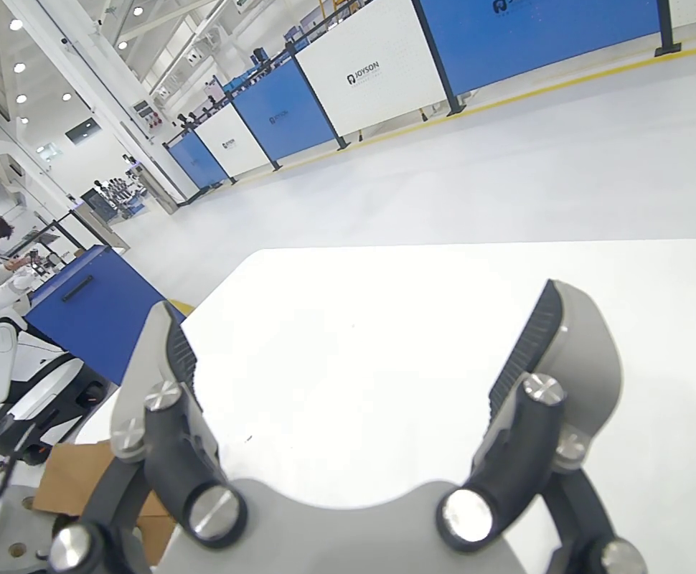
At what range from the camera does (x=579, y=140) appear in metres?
1.838

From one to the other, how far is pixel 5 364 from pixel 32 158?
207.18 inches

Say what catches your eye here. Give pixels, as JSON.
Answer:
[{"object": "carton", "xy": [77, 470]}]

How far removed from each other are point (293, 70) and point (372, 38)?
3.625 feet

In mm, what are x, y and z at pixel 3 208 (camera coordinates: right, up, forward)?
(-5929, 1359, 5398)

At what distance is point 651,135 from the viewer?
1.570 metres

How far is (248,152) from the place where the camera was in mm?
5043

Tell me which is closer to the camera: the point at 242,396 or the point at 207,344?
the point at 242,396

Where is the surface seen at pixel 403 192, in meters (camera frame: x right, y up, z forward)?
(0.419, 0.663, 2.421)

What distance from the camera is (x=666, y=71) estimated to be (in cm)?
190.1

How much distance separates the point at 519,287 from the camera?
0.424 m

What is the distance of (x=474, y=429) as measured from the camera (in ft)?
1.066

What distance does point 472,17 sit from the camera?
2.501 metres

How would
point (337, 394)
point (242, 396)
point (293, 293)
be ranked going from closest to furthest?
point (337, 394) < point (242, 396) < point (293, 293)

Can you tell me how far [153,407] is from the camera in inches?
3.13

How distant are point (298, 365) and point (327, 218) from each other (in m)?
2.334

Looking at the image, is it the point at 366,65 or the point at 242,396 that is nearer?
the point at 242,396

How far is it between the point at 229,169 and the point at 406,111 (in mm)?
3269
